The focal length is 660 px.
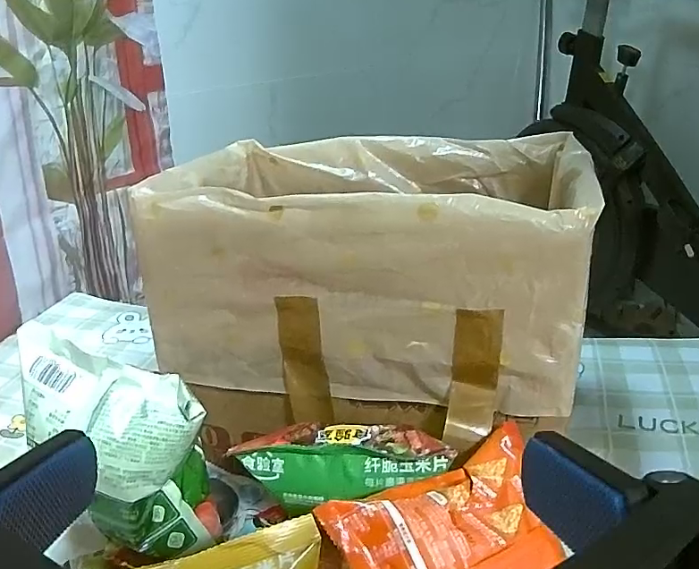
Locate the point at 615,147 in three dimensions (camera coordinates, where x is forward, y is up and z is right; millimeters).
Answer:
(1358, 296, 586)

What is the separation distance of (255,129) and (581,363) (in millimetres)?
1015

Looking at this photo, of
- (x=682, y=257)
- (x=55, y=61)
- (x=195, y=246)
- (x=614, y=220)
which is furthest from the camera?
(x=614, y=220)

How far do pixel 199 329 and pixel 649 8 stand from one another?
4.975 feet

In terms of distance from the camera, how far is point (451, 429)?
386mm

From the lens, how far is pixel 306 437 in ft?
1.272

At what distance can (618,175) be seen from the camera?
136.4cm

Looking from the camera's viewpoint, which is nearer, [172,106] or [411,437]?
[411,437]

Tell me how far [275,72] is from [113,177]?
597mm

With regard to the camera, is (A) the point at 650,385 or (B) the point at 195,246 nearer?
(B) the point at 195,246

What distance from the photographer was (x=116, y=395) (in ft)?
1.157

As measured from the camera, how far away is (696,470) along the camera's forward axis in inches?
17.95

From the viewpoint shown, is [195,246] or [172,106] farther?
[172,106]

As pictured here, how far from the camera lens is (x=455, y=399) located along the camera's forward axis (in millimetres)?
394

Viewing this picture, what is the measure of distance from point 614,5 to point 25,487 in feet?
5.904

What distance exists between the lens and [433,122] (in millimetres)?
1672

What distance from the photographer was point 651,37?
148.7cm

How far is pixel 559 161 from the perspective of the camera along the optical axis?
48.4 centimetres

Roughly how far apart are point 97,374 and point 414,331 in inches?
7.39

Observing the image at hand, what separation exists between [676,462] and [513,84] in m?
1.484

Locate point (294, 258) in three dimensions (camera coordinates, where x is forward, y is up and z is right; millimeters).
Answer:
(396, 16, -33)

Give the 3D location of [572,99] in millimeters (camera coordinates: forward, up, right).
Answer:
(1452, 425, 524)

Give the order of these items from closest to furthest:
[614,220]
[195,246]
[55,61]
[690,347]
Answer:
[195,246] → [690,347] → [55,61] → [614,220]
